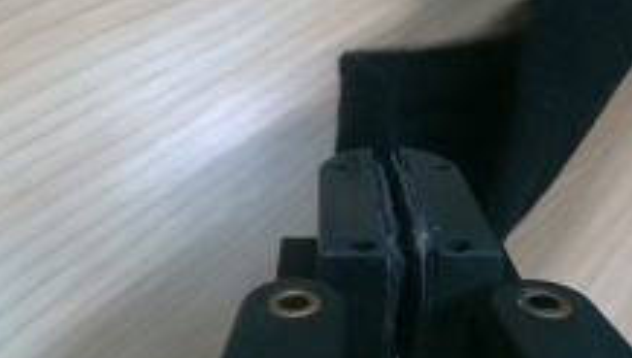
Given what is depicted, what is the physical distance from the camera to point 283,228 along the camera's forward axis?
0.165 m

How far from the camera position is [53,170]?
0.510ft

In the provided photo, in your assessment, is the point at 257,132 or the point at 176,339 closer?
the point at 176,339

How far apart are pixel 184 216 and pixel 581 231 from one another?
119 millimetres

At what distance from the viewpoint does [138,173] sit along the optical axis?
6.35 inches

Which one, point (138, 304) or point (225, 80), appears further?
point (225, 80)

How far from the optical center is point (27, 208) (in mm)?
149

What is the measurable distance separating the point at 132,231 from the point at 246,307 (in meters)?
0.088

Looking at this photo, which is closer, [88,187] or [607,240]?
[88,187]

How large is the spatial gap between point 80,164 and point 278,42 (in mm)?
73

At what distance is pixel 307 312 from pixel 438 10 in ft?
0.592

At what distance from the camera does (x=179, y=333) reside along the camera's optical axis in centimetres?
14.3

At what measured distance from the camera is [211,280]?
0.499ft

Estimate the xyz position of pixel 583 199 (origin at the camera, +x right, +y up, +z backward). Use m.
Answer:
(0.085, -0.006, -0.199)

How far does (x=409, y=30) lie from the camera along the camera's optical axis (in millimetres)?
219

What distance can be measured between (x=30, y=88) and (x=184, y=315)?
73 mm

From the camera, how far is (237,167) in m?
0.171

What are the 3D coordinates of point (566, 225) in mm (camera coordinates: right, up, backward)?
(76, -14, -191)

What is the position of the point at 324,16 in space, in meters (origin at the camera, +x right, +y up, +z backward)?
(0.003, 0.054, -0.210)

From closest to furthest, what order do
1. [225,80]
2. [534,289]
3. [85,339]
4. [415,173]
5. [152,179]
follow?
[534,289] → [415,173] → [85,339] → [152,179] → [225,80]

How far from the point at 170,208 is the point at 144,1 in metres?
0.071

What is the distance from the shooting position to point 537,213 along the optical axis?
7.48 inches

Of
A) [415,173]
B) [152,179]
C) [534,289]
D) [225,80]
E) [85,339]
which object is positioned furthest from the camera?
[225,80]
